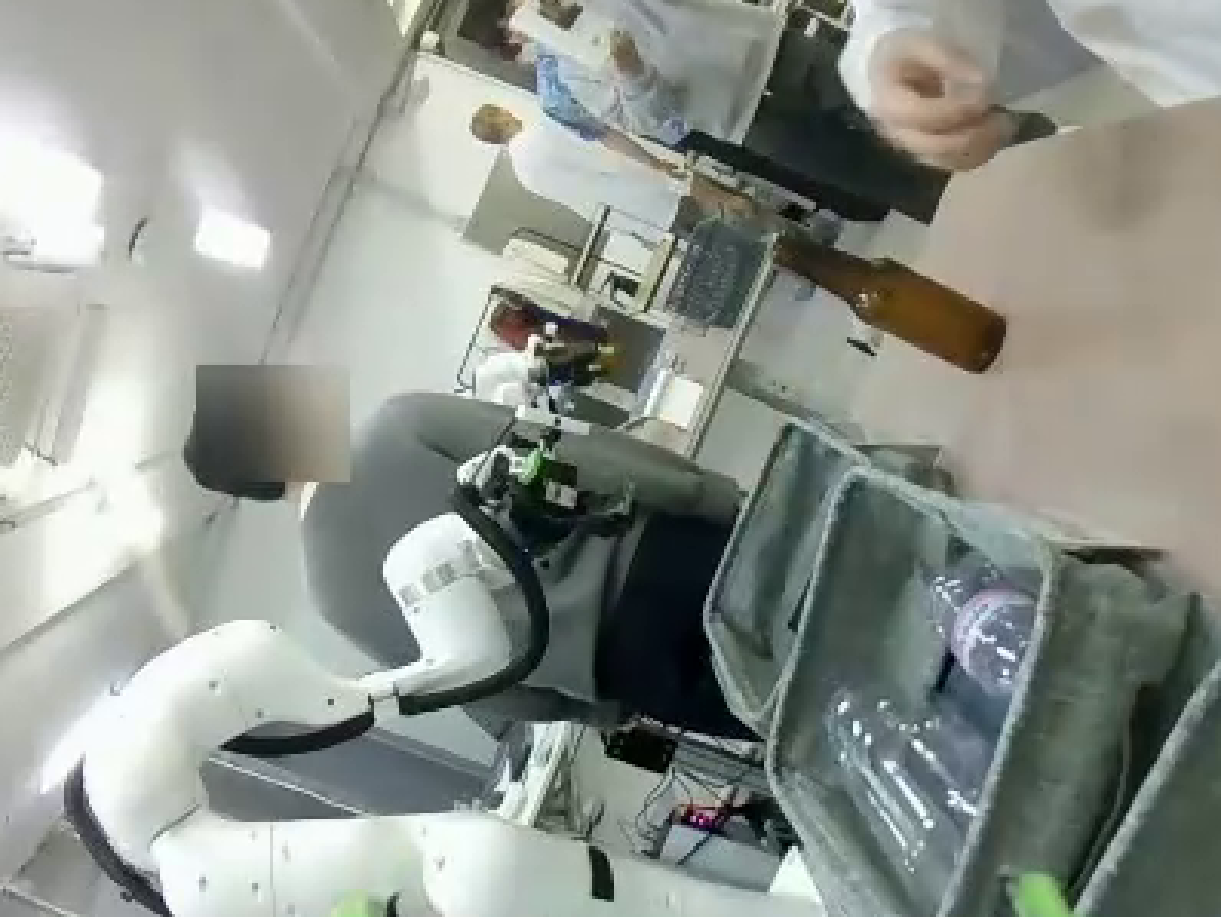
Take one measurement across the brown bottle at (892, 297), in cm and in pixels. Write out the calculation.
Real size ≈ 19.2 cm
Opposite edges: (779, 240), (998, 350)
Size in pixels = √((998 - 779)² + (350 - 240)²) = 245 px
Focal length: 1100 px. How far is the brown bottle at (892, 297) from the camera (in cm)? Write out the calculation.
Distance = focal length × real size / size in pixels = 1100 × 19.2 / 245 = 86.2 cm
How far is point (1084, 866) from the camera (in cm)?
46.9
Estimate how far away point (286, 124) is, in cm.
432.6
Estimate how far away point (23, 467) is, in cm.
314.5
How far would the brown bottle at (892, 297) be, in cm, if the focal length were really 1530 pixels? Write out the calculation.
Distance = focal length × real size / size in pixels = 1530 × 19.2 / 245 = 119.9 cm
